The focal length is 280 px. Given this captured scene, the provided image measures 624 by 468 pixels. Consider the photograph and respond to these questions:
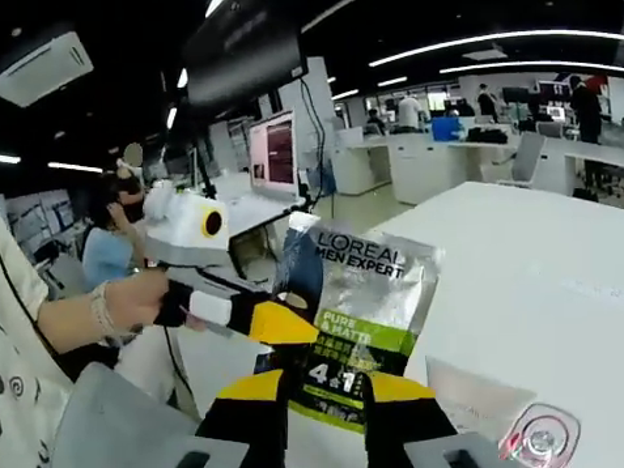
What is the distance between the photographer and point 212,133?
497.7 centimetres

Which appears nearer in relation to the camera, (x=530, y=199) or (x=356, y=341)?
(x=356, y=341)

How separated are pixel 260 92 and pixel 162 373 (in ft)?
2.462

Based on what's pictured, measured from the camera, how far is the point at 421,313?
17.6cm

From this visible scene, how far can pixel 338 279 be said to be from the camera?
0.190 metres

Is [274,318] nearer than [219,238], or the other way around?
[274,318]

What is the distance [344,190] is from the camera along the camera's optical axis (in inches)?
149.80

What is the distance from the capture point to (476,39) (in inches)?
120.34

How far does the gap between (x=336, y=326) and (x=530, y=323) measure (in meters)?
0.330

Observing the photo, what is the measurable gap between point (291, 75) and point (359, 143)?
3043 mm

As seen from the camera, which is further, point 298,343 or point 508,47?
point 508,47

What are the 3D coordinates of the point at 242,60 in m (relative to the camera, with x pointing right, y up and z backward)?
(-0.183, 0.448, -0.599)

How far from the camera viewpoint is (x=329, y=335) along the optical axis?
7.40 inches

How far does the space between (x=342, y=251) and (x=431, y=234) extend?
1.778 feet

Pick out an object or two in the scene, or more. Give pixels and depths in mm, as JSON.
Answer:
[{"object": "sachet", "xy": [360, 324], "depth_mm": 183}]

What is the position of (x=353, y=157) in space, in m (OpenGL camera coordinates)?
(0.547, 1.025, -3.576)

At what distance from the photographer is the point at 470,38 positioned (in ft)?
10.171

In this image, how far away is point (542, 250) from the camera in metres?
0.447
